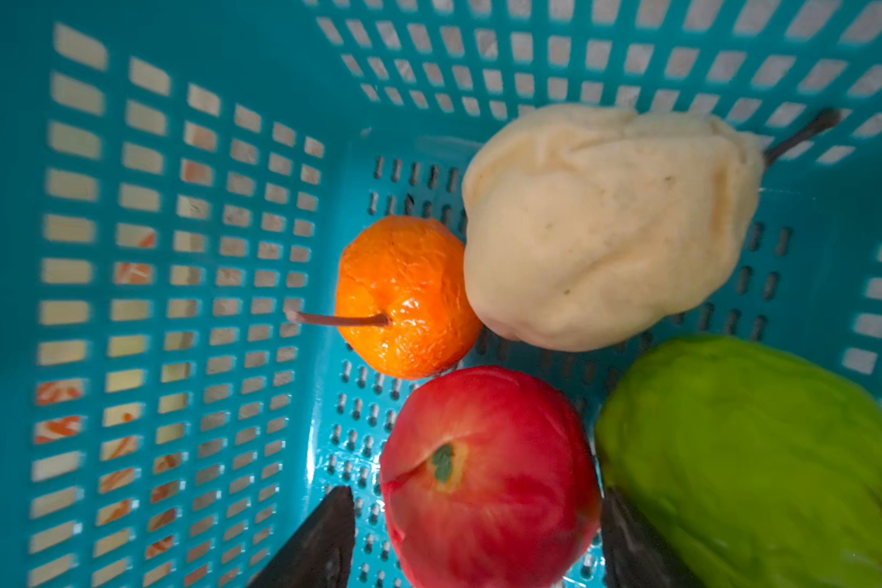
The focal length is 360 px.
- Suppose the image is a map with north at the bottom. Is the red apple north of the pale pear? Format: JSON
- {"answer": "yes"}
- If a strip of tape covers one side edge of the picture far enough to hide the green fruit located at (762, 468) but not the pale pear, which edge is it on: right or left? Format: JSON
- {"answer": "right"}
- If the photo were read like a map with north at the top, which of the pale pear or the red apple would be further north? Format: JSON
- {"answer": "the pale pear"}
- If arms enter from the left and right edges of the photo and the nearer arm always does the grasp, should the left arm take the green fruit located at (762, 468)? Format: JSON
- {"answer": "no"}
